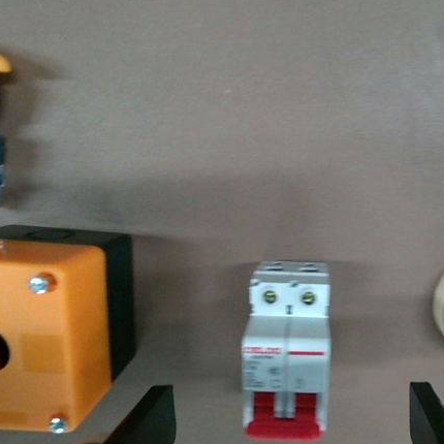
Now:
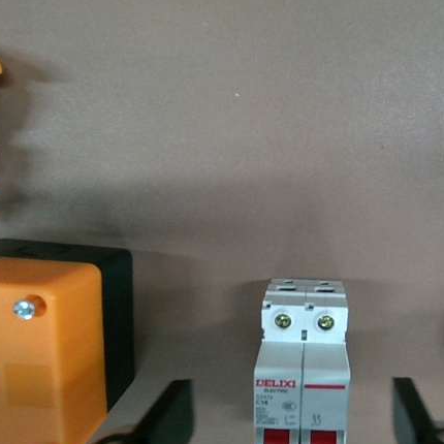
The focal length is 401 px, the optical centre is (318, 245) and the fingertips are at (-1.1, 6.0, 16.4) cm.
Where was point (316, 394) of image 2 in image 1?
[299, 361]
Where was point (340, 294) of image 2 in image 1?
[322, 273]
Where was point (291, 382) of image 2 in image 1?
[277, 349]
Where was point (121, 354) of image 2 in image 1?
[123, 330]
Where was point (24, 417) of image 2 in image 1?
[38, 382]
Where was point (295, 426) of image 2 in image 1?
[280, 389]
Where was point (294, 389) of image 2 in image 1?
[279, 356]
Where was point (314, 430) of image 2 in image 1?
[297, 392]
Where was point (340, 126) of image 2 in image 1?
[322, 120]
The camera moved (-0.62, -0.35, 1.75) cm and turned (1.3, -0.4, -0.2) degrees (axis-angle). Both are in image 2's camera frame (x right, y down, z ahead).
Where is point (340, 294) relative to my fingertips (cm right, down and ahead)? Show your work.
In image 1: (322, 273)
Lens distortion: small
With the camera's turn undone = (322, 273) rotated by (-1.3, 0.4, 0.2) degrees = (325, 282)
Disparity in x = 325 − 340 = -15 px
Pixels from centre = 325 − 318 = 7 px
Depth = (focal length × move right − pixels from centre × move ahead) / disparity = (401 × (-0.62) − 7 × 1.75) / (-15) = (-248.62 − 12.25) / (-15) = -260.87 / (-15) = 17.4 cm
Right of the camera = (x − centre x) × depth / focal length = (340 − 318) × 17.4 / 401 = 1.0 cm
Down from the camera = (y − centre y) × depth / focal length = (294 − 245) × 17.4 / 401 = 2.1 cm
From the fingertips = (right, down, depth) − fingertips = (1.0, 2.1, 17.4) − (-1.1, 6.0, 16.4) = (2.1, -3.9, 1.0) cm
Would closing now pinch that exact spot? no
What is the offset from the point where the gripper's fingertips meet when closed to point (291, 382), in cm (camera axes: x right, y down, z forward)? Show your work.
In image 1: (277, 349)
Lens distortion: small
With the camera's turn undone = (277, 349) rotated by (-1.3, 0.4, 0.2) degrees = (279, 359)
Disparity in y = 359 − 382 = -23 px
Pixels from centre = 359 − 245 = 114 px
Depth = (focal length × move down − pixels from centre × move ahead) / disparity = (401 × (-0.35) − 114 × 1.75) / (-23) = (-140.35 − 199.5) / (-23) = -339.85 / (-23) = 14.8 cm
Right of the camera = (x − centre x) × depth / focal length = (291 − 318) × 14.8 / 401 = -1.0 cm
Down from the camera = (y − centre y) × depth / focal length = (382 − 245) × 14.8 / 401 = 5.1 cm
From the fingertips = (right, down, depth) − fingertips = (-1.0, 5.1, 14.8) − (-1.1, 6.0, 16.4) = (0.1, -0.9, -1.6) cm
Would closing now pinch that exact spot? maybe
